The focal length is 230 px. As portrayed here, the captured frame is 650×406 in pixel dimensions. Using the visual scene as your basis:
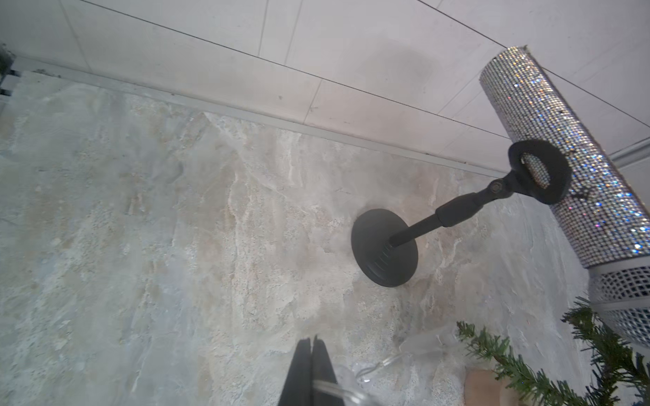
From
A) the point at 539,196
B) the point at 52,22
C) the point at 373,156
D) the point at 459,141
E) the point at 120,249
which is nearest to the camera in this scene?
the point at 539,196

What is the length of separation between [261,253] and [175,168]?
144 millimetres

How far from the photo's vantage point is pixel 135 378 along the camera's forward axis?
0.192m

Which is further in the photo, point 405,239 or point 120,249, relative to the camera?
point 405,239

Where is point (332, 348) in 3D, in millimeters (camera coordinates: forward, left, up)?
(275, -8, -163)

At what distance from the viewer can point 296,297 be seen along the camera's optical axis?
281 mm

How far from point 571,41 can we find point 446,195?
0.848ft

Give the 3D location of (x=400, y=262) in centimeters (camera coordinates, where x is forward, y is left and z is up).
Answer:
(35.1, -11.0, -8.3)

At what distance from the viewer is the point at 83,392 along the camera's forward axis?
176mm

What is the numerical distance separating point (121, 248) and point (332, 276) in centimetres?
23.8

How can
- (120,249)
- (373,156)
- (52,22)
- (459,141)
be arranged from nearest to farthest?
(120,249) → (52,22) → (373,156) → (459,141)

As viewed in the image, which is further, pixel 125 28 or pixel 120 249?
pixel 125 28

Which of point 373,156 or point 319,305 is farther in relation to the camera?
point 373,156

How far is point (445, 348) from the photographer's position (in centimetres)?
34.2

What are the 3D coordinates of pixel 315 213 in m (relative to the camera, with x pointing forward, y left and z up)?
(0.340, 0.015, -0.015)

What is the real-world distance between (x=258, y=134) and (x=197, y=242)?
0.174 meters

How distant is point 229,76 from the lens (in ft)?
1.116

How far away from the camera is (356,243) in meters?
0.342

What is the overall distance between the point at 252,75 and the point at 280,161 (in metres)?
0.125

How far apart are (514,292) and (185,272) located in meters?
0.544

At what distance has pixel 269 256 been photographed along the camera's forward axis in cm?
28.6

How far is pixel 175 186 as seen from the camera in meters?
0.270

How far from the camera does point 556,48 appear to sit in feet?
1.223
